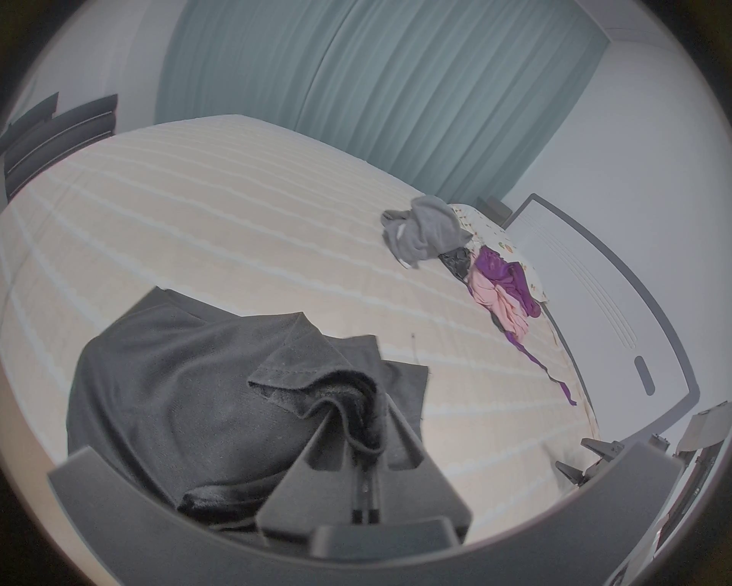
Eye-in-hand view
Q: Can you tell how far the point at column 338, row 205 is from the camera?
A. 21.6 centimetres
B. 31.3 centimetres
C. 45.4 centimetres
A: C
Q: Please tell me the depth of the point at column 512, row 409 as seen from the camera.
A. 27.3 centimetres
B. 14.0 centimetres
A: A
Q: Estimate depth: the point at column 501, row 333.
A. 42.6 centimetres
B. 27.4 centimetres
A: A
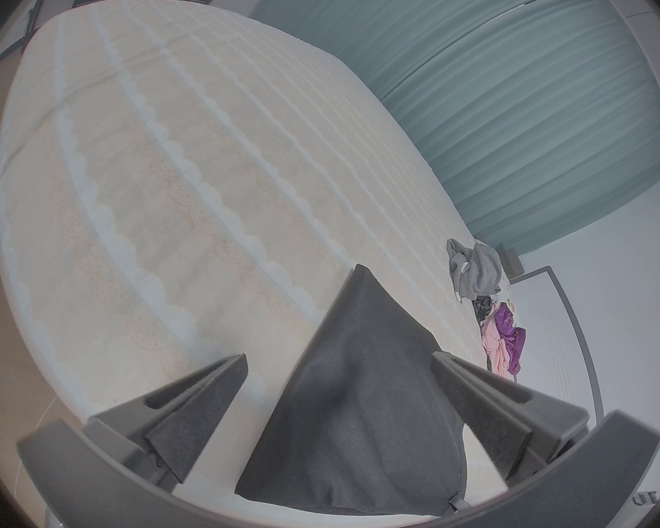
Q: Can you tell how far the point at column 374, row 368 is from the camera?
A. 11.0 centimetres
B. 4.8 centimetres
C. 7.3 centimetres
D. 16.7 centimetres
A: D
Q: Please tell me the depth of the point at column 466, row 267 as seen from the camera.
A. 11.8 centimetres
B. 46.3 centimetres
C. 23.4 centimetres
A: B
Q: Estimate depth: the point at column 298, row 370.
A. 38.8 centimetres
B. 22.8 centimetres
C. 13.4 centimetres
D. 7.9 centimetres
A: C
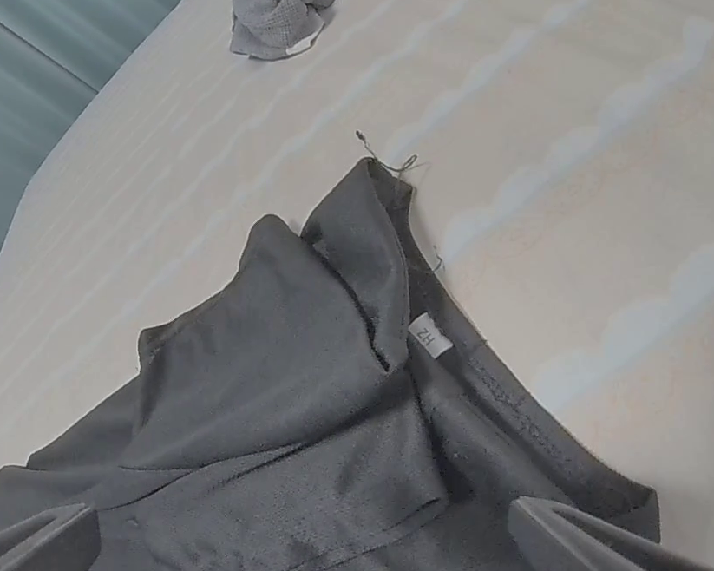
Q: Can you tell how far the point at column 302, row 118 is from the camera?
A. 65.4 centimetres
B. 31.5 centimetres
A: B
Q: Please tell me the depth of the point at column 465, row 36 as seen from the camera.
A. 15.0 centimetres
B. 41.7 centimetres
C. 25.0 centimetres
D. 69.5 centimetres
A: C
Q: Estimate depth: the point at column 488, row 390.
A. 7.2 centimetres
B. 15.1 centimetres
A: B
